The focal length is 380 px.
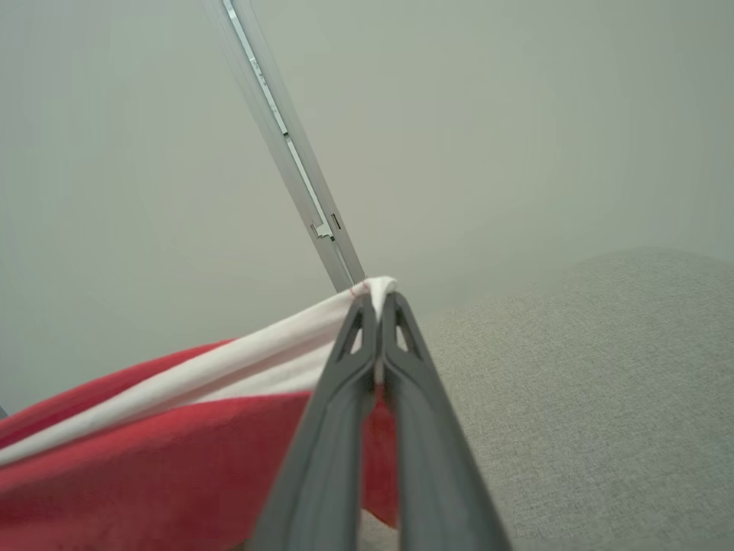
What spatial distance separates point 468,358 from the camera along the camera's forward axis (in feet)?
1.257

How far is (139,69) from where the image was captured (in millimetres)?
628

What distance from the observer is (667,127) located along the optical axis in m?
0.623

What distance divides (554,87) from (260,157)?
1.666 ft

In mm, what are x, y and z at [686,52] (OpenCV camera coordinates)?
(521, -364, 590)

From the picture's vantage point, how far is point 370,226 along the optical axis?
67.9 centimetres

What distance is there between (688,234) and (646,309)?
0.466m

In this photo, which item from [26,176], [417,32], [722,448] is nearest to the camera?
[722,448]

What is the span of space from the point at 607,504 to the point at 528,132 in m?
0.571

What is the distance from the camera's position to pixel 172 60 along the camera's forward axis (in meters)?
0.622

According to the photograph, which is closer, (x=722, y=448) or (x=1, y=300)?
(x=722, y=448)

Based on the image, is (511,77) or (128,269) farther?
(128,269)

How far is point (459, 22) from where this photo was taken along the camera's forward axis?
0.587 metres

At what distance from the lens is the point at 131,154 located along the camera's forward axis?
2.200ft

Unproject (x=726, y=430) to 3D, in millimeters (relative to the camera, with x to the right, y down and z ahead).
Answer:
(228, 98, 229)

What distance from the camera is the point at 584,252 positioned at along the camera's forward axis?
684 mm

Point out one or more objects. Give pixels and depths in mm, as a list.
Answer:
- wall (68,152): 676 mm

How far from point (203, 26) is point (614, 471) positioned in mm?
775
